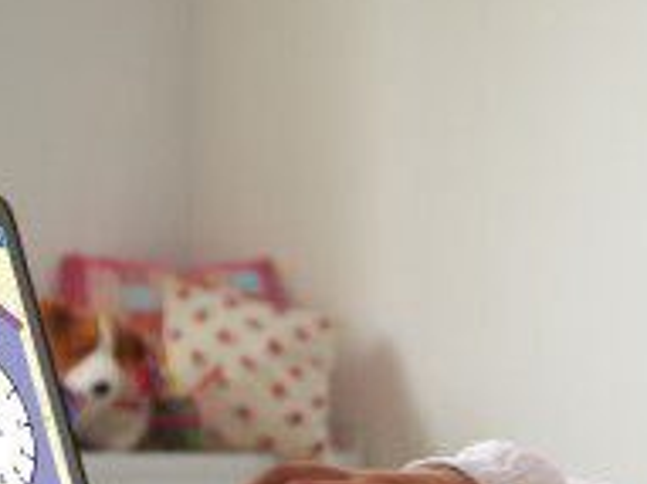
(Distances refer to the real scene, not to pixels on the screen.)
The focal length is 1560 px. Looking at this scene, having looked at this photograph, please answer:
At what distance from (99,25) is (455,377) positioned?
869 millimetres

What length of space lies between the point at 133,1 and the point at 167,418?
78 centimetres

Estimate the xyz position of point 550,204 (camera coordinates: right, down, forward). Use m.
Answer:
(0.37, -0.06, 2.53)

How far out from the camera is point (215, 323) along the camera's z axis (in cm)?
256

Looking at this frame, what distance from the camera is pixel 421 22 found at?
2702mm

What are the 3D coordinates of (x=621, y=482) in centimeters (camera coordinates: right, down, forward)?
(47, 38, 241)

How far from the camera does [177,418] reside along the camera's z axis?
2533mm

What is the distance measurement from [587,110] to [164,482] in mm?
890

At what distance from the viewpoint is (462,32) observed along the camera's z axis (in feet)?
8.69

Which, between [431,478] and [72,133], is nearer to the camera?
[431,478]

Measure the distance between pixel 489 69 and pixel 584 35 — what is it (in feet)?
0.60

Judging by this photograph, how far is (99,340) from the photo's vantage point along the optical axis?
2373mm

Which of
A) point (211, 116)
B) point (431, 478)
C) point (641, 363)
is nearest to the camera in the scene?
point (431, 478)

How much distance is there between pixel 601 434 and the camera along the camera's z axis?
8.01ft

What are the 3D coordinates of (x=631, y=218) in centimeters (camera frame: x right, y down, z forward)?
(49, -4, 244)

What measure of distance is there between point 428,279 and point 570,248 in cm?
28

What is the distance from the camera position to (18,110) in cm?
256

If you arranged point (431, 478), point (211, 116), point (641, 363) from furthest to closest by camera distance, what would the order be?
point (211, 116) > point (641, 363) > point (431, 478)

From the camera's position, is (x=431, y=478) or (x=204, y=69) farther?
(x=204, y=69)

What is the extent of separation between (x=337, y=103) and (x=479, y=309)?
474 millimetres

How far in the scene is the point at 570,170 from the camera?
2.51 metres

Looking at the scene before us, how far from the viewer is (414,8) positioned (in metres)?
2.71
